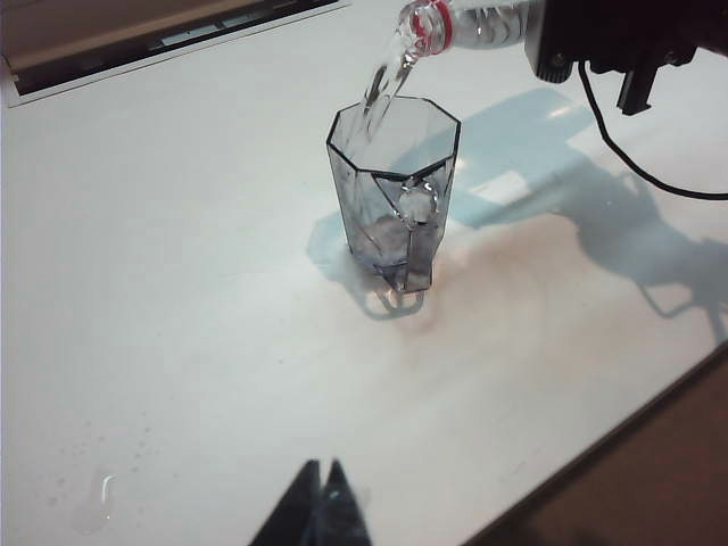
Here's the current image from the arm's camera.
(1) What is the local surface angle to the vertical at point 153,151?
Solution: 90°
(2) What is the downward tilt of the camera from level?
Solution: 50°
